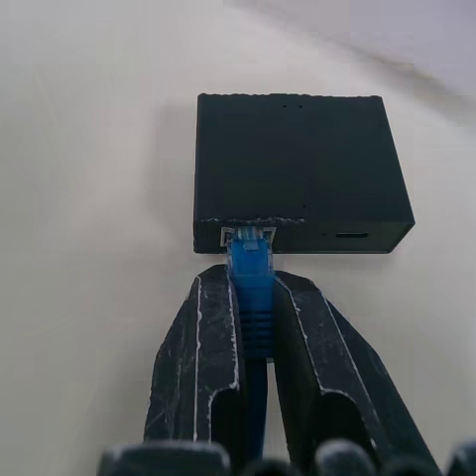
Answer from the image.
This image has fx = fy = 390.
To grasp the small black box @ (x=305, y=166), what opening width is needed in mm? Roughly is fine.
55
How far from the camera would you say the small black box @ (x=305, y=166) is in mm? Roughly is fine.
102
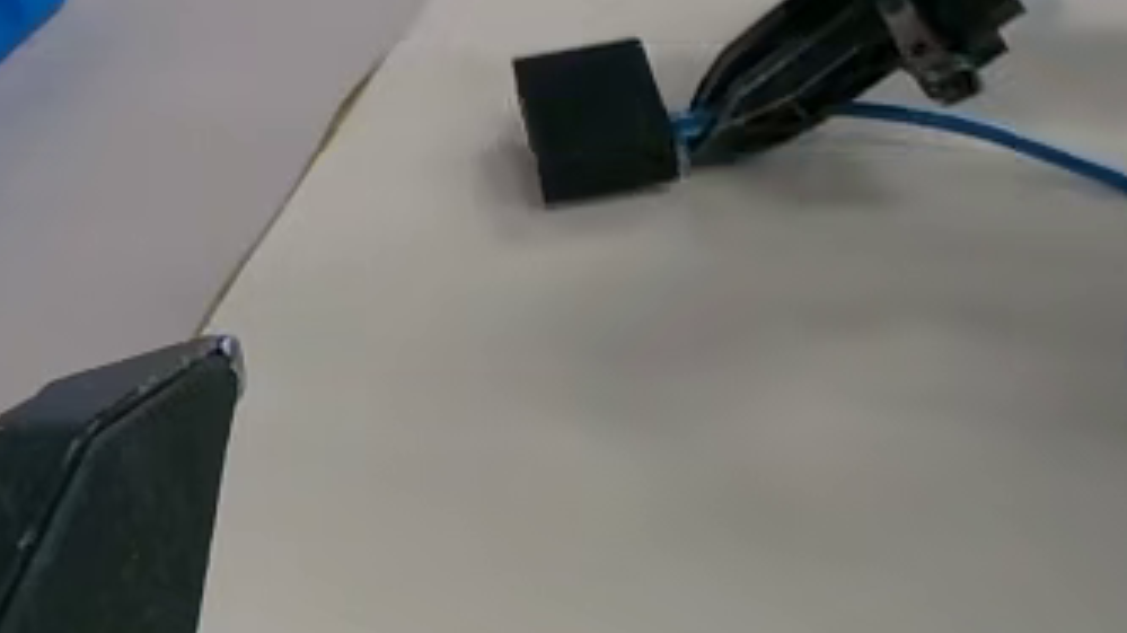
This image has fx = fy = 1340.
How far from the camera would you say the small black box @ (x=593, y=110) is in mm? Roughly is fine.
429
